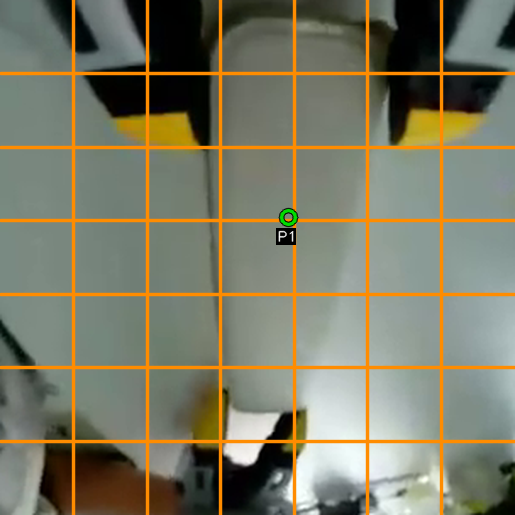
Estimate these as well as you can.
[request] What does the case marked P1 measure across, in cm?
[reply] Something like 5.7 centimetres.
